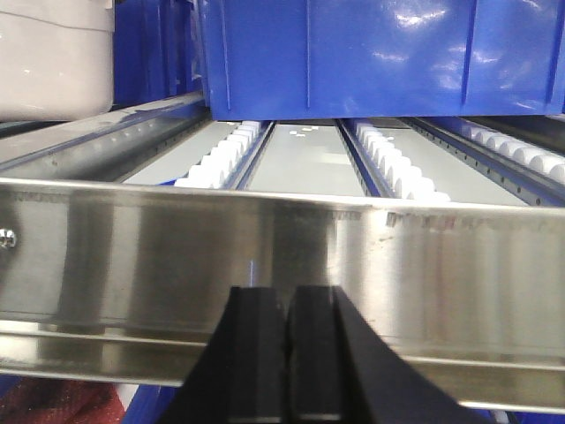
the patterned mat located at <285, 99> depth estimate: not in this picture
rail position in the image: <282, 238>
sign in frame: no
